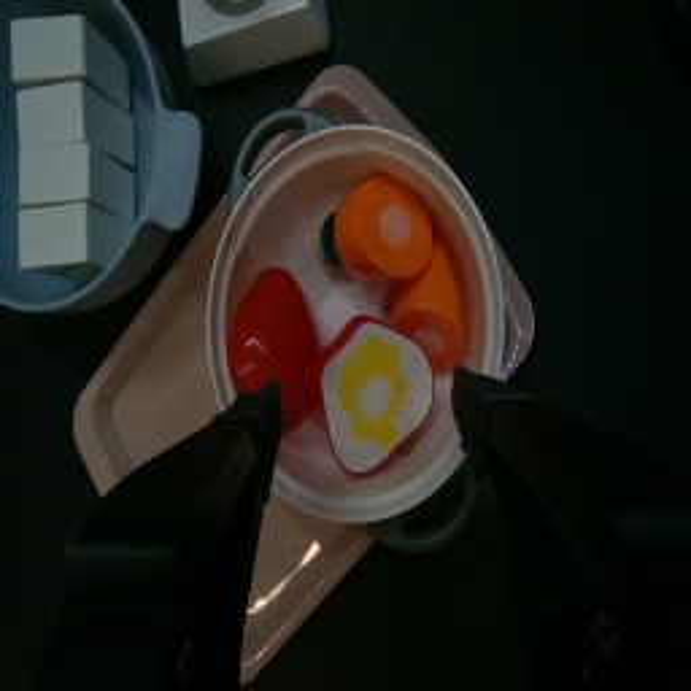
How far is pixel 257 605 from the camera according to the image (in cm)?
22.9

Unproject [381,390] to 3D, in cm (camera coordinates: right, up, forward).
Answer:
(1.4, -1.4, 17.4)

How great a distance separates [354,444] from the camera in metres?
0.17

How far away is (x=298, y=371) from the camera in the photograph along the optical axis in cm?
18.1

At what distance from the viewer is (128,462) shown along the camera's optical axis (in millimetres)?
237

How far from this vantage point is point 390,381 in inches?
6.85

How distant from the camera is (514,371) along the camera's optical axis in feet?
0.71

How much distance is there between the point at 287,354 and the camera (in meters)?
0.18

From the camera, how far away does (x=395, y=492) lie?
17.0cm

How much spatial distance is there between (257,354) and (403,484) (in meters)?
0.07

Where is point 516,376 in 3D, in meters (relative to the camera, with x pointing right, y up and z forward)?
(0.089, -0.013, 0.223)

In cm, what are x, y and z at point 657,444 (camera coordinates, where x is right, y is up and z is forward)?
(15.8, -3.8, 21.4)

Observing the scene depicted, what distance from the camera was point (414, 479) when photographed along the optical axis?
16.9cm
